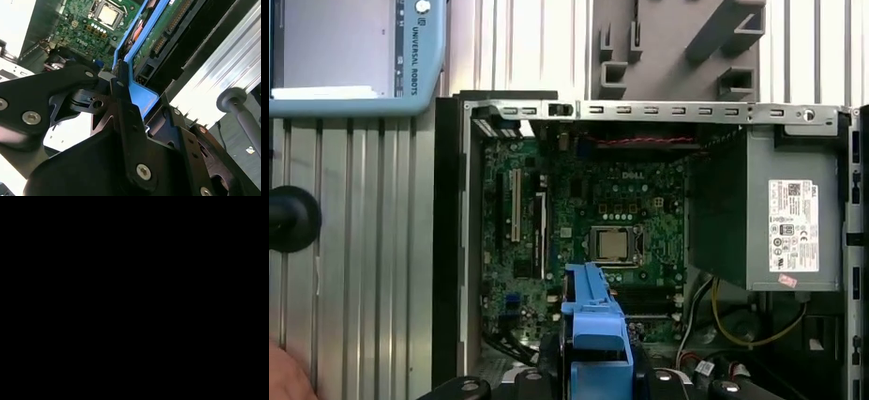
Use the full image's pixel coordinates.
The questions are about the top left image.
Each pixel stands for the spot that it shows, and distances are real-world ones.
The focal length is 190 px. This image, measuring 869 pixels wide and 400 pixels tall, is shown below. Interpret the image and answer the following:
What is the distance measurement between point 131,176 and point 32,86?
0.056 meters

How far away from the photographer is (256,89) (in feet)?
3.112

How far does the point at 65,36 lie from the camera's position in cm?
41.8

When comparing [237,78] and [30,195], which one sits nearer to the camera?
[30,195]

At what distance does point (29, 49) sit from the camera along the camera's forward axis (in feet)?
1.083

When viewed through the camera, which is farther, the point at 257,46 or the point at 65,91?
the point at 257,46

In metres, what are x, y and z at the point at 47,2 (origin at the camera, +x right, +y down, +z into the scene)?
(-0.138, -0.158, 0.299)

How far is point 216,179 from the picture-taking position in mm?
104

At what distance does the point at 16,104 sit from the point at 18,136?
14 millimetres

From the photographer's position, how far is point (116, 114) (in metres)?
0.091

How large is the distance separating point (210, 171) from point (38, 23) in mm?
332

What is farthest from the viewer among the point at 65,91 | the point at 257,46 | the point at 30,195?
the point at 257,46

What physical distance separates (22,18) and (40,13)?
3.8cm

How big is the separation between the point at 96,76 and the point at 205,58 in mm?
223

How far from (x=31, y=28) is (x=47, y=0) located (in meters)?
0.053

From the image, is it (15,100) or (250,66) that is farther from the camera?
(250,66)

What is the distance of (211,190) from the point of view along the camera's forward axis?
0.249 feet

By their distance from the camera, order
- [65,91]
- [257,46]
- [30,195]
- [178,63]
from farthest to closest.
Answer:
[257,46] → [178,63] → [65,91] → [30,195]

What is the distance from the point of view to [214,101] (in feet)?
1.773

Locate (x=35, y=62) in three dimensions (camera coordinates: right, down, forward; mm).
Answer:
(-182, -67, 351)

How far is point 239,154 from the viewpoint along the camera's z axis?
1866mm

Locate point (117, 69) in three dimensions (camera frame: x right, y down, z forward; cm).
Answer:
(-1.1, -2.2, 14.7)

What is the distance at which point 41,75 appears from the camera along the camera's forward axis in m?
0.089
